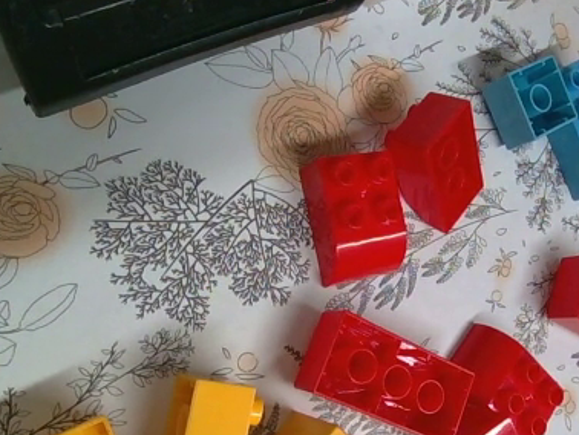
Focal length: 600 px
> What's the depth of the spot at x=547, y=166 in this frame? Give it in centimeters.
The distance between the lens and the spot at x=547, y=166 is 28.7 centimeters.
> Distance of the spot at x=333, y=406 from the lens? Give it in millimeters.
The range from the camera to the spot at x=333, y=406 is 228 millimeters.
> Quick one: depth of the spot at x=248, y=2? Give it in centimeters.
In this image, the depth of the spot at x=248, y=2 is roughly 20.2 centimeters.
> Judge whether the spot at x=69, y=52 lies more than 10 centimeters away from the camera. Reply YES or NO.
YES
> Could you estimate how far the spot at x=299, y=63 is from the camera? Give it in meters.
The estimated depth of the spot at x=299, y=63 from the camera is 0.247 meters.
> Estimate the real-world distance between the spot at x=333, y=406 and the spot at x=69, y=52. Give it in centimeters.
The actual distance between the spot at x=333, y=406 and the spot at x=69, y=52 is close to 15.0 centimeters.
